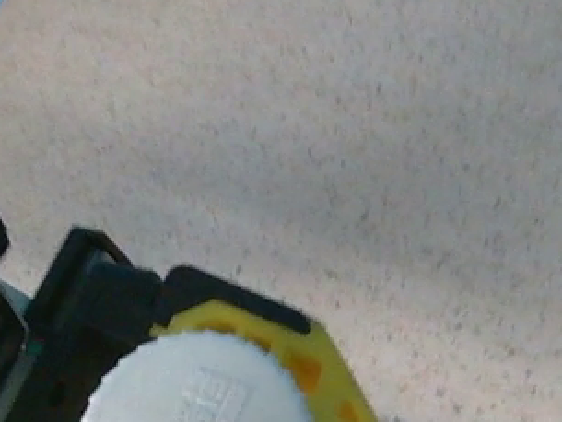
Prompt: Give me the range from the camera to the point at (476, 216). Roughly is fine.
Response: 40cm

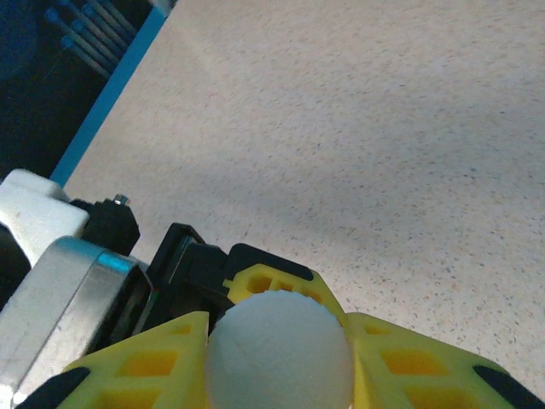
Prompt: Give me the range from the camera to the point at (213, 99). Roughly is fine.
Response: 52cm

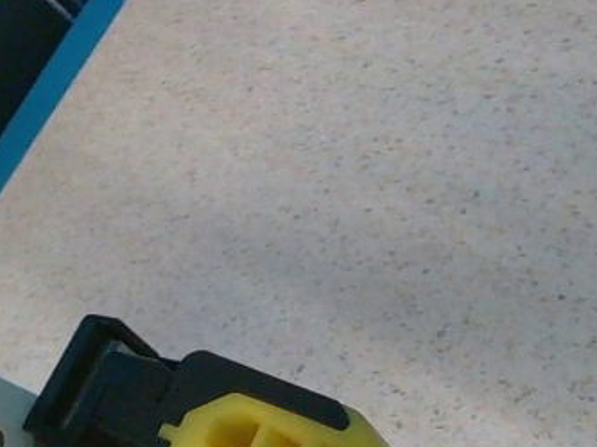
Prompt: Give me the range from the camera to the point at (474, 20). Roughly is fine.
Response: 47cm

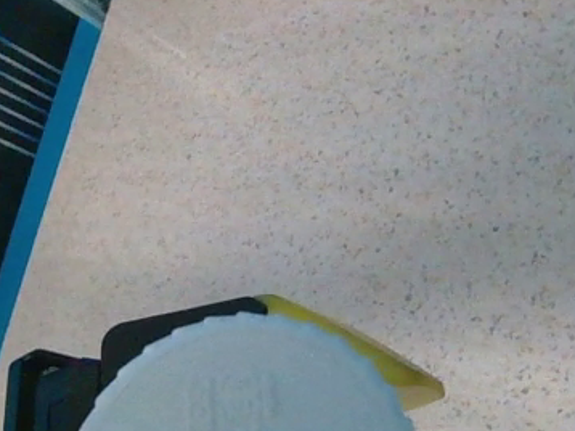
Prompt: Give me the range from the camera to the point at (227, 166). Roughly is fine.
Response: 52cm

